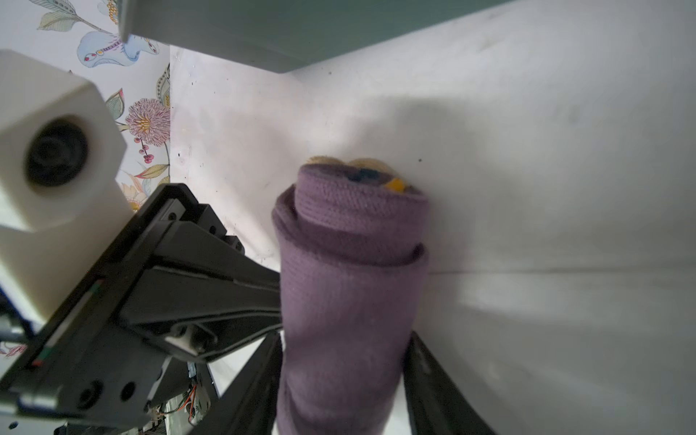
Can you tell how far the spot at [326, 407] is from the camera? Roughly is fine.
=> 8 centimeters from the camera.
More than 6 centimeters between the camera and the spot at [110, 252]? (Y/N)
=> Y
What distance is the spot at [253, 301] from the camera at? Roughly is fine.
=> About 11 centimeters from the camera.
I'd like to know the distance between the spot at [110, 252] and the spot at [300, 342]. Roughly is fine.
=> Around 10 centimeters, point to point.
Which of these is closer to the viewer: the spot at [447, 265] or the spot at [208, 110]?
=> The closer one is the spot at [447, 265].
